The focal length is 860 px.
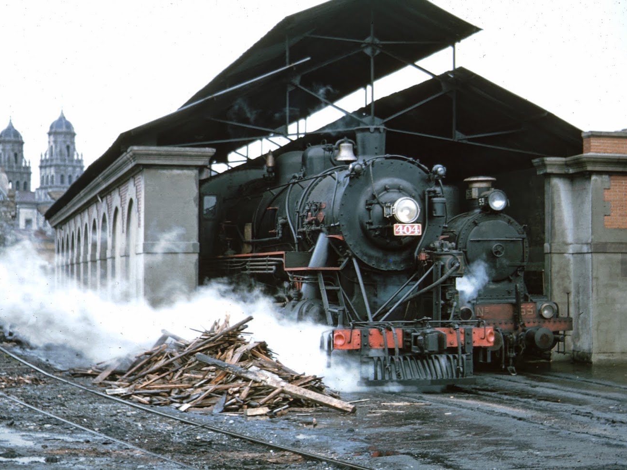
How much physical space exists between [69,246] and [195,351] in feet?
78.1

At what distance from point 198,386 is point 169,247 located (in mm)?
4906

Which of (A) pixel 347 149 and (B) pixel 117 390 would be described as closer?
(B) pixel 117 390

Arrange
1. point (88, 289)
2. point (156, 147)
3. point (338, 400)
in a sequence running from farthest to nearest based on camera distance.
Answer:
point (88, 289) → point (156, 147) → point (338, 400)

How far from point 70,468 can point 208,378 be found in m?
3.84

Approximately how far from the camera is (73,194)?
89.5 feet

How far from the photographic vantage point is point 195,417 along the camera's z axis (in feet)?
28.8

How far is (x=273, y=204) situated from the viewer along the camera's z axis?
14.2 metres

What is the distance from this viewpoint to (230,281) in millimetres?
14998

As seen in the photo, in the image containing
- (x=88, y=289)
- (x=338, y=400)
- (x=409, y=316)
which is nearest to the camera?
(x=338, y=400)

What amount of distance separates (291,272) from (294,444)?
4.76 metres

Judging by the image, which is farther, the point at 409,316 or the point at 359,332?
the point at 409,316

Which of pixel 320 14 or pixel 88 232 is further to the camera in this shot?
pixel 88 232

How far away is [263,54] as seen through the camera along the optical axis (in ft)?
47.3

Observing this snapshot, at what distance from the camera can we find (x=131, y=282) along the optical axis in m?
16.3

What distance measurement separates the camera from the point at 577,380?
40.7ft

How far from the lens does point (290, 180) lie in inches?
555

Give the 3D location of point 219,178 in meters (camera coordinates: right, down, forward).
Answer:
(-1.86, -1.13, 17.09)

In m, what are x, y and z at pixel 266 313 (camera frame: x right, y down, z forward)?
(-0.69, 1.13, 12.44)

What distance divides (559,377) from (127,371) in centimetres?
627

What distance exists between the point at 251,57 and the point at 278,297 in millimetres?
4070

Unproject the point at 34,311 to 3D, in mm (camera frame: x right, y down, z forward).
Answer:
(-8605, 2343, 26567)

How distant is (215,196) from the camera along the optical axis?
55.8 feet
